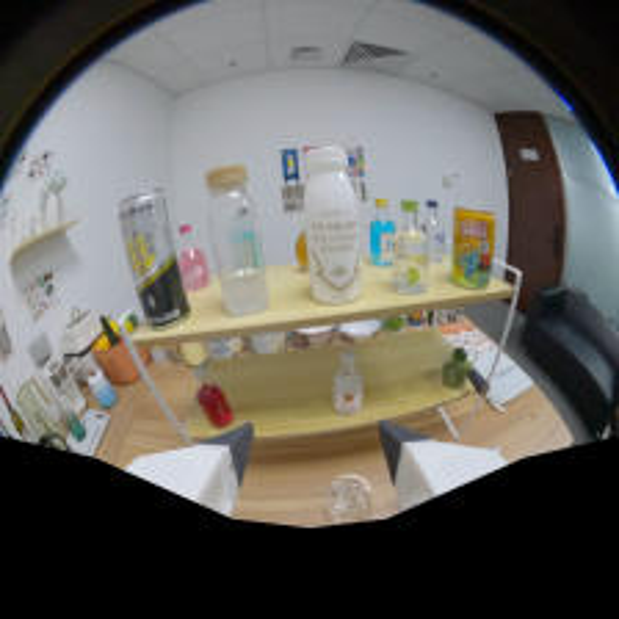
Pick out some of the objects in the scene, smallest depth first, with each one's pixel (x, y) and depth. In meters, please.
1. black can: [145, 225], 0.176 m
2. clear bottle: [233, 219], 0.188 m
3. white bottle: [330, 200], 0.191 m
4. yellow can: [473, 230], 0.205 m
5. clear bottle: [410, 266], 0.222 m
6. red bottle: [211, 399], 0.281 m
7. clear bottle: [346, 379], 0.286 m
8. clear glass cup: [349, 496], 0.297 m
9. clear bottle: [435, 230], 0.310 m
10. clear bottle: [382, 230], 0.310 m
11. pink bottle: [194, 272], 0.315 m
12. wooden two-tier shelf: [288, 393], 0.362 m
13. orange pen holder: [117, 363], 0.564 m

